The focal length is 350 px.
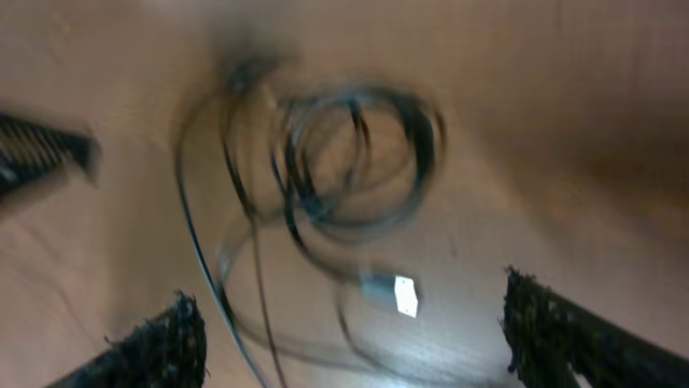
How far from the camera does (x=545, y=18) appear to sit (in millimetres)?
213

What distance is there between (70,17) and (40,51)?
108 millimetres

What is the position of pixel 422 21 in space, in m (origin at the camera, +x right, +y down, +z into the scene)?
(0.060, -0.127, 0.257)

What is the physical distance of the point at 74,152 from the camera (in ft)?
0.794

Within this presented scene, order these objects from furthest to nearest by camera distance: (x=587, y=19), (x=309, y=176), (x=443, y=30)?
(x=309, y=176) > (x=443, y=30) > (x=587, y=19)

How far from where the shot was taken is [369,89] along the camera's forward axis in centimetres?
27.1

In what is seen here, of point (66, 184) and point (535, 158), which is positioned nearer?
point (535, 158)

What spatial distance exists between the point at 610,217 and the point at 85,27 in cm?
77.0

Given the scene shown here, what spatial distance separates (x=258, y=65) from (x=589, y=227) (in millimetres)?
303

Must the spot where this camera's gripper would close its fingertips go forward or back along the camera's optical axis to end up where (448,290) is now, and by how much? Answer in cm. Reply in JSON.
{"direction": "forward", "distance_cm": 12.1}

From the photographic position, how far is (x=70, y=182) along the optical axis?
0.520 meters

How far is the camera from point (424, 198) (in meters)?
0.234

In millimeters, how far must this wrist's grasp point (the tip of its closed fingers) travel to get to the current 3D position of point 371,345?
157

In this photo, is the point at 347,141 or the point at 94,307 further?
the point at 94,307

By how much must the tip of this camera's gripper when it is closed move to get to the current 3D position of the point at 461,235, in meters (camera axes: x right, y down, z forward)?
(0.075, -0.008, 0.122)

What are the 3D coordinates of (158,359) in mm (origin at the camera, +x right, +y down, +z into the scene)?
(-39, 36, 74)

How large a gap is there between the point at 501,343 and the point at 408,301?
0.149 meters

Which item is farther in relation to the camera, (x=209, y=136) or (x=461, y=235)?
(x=209, y=136)

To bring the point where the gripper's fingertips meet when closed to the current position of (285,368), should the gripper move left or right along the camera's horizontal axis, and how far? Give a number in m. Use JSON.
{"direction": "left", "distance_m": 0.043}

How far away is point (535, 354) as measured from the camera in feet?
0.227

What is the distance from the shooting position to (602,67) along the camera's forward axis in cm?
19.3

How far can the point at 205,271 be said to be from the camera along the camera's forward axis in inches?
13.11

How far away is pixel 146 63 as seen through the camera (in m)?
0.459

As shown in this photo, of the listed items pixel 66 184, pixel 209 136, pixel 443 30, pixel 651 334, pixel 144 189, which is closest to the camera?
pixel 651 334

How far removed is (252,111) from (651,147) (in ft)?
0.975

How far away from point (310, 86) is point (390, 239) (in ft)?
0.497

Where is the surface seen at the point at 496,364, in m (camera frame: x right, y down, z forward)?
(0.038, 0.042, 0.085)
